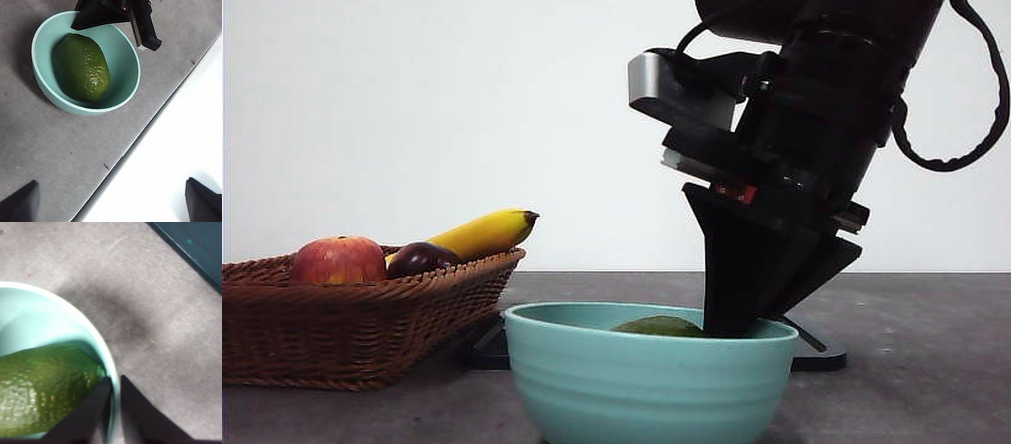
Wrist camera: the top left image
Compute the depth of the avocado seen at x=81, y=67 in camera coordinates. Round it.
About 0.32 m.

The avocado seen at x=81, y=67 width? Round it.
About 0.06 m.

